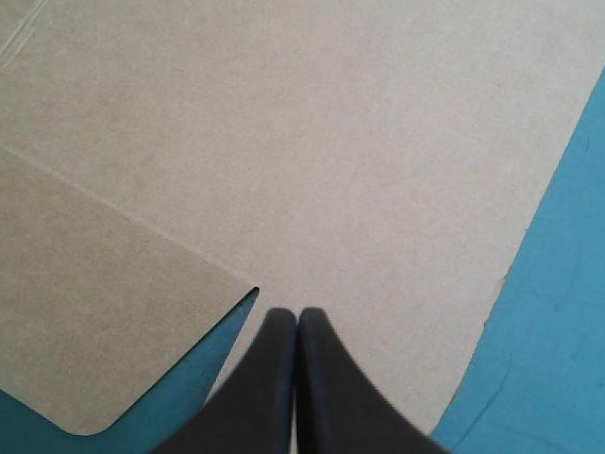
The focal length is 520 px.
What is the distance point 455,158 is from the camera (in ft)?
0.868

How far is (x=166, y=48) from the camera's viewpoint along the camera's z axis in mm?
275

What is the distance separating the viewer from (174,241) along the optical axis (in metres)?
0.255

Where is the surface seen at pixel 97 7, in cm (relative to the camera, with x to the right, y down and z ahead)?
(-11.1, -11.8, 27.9)

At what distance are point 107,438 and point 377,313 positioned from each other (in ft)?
0.440

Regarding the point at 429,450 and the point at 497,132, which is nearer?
the point at 429,450

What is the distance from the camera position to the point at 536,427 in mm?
241

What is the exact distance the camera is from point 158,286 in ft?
0.821

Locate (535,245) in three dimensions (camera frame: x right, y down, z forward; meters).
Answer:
(0.111, 0.009, 0.257)

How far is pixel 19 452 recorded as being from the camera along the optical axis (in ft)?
0.775

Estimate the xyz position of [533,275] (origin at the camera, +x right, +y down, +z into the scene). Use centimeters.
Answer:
(10.9, 2.3, 25.4)

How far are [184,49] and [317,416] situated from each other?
240 mm

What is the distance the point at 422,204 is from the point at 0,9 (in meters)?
0.247

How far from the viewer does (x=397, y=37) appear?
27.7 cm

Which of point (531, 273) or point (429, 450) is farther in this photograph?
point (531, 273)

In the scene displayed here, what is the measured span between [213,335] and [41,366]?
3.10 inches

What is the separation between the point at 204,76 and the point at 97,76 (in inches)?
2.21

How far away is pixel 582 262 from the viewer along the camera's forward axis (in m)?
0.255

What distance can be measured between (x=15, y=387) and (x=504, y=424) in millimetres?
220

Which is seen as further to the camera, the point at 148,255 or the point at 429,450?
the point at 148,255

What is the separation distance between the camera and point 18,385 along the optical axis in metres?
0.241
